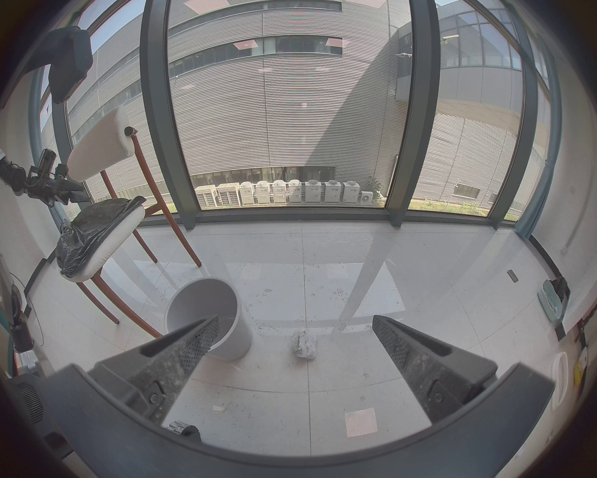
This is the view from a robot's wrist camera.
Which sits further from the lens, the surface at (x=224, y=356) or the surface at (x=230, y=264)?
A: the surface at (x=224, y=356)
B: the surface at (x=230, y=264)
B
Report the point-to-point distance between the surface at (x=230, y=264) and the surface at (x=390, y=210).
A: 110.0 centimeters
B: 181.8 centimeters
A
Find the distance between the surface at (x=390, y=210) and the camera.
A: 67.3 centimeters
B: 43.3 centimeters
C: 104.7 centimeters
C
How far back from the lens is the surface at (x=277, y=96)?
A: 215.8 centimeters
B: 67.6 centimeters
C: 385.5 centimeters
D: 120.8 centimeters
B
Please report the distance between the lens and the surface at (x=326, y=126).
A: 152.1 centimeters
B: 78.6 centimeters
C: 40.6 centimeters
B
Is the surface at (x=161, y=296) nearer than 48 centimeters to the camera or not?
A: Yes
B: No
B
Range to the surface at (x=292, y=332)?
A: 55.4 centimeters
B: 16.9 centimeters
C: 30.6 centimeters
A
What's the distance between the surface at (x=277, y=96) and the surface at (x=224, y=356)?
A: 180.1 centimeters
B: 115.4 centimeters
B
